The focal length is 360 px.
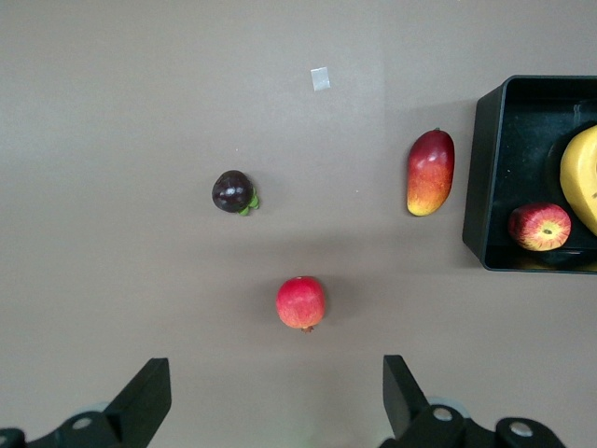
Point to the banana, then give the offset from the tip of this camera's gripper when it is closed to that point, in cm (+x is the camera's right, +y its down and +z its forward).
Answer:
(580,172), offset (39.5, -13.9, 32.9)

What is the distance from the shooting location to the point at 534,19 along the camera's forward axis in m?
0.491

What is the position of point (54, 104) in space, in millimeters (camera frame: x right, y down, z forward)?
(-384, -193, 557)

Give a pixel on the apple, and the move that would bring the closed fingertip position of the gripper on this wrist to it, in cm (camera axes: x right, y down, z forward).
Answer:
(540,227), offset (33.4, -6.3, 32.1)

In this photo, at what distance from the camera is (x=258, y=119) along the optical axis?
0.542 meters

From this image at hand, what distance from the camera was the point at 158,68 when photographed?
537mm

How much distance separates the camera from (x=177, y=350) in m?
0.633

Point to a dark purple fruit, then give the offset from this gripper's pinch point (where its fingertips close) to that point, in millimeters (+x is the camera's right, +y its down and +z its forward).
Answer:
(231, 191), offset (-88, -114, 349)

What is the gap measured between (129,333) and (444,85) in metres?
0.652

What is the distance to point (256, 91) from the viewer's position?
0.534m

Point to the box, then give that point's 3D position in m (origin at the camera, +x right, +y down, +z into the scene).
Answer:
[480, 168], at (0.243, -0.081, 0.488)

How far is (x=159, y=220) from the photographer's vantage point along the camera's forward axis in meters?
0.586

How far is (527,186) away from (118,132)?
631 mm

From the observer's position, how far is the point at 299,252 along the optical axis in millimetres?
580

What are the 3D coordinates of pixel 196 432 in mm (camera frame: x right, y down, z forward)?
(-195, 380, 666)

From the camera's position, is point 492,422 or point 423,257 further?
point 492,422

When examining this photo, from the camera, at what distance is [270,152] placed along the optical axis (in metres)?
0.551

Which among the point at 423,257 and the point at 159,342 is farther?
the point at 159,342

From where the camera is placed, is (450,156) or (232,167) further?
(232,167)

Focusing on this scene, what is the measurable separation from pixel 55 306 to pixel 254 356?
361 millimetres

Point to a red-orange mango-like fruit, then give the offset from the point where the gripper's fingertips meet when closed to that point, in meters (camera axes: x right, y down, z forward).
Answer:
[429,172], offset (0.184, -0.138, 0.324)
